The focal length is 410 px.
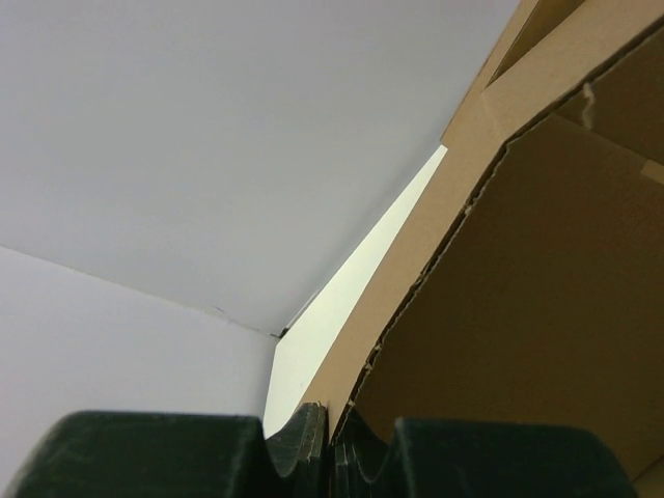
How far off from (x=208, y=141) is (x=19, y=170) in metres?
0.34

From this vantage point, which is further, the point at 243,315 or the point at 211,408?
the point at 243,315

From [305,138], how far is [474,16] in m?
0.29

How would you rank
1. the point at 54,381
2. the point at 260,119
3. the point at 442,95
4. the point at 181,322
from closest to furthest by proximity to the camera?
the point at 442,95 < the point at 260,119 < the point at 54,381 < the point at 181,322

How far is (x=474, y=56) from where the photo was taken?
51.2cm

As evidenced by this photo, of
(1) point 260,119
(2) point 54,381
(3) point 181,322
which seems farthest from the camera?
(3) point 181,322

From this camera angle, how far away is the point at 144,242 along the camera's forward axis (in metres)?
0.82

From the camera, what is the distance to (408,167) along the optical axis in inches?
21.79

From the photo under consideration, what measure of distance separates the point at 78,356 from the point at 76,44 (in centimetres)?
55.4

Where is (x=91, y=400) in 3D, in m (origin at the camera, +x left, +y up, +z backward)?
(0.440, -0.284, -0.747)

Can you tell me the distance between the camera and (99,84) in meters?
0.59

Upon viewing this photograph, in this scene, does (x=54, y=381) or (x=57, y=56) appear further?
(x=54, y=381)

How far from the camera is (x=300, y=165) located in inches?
27.00

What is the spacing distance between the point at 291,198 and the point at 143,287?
43.5cm

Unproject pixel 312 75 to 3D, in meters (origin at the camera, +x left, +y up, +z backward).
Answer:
(0.024, 0.246, -0.580)

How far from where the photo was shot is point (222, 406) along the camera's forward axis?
851 mm

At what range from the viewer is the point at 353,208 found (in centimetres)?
71.2

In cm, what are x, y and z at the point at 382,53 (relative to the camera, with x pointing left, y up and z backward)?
(-7.2, 26.6, -55.7)

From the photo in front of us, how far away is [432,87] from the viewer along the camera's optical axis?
562 mm

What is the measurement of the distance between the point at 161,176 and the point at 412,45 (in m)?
0.46

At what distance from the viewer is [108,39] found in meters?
0.54

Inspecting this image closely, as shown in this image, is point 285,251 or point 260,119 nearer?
point 260,119

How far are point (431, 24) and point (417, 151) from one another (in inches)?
6.47
